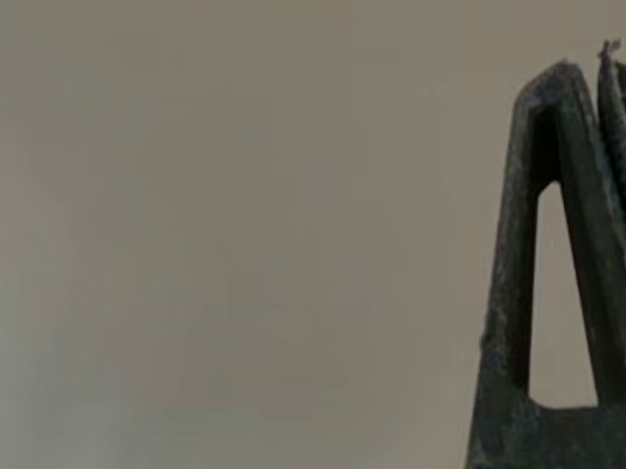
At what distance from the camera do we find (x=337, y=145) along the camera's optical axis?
14.19 inches

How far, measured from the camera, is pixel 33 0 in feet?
1.023

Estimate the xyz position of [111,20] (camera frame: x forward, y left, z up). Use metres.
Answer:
(0.318, 0.062, 0.067)

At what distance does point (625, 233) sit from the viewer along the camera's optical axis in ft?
0.310

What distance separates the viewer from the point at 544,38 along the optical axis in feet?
1.012

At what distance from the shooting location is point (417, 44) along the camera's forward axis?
1.044ft

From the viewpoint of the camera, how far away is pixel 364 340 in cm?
42.6

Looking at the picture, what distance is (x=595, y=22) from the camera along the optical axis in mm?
301

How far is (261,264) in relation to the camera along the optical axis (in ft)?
1.309

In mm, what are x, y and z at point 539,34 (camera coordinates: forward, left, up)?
(308, -72, 64)

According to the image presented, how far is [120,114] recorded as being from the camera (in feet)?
1.122
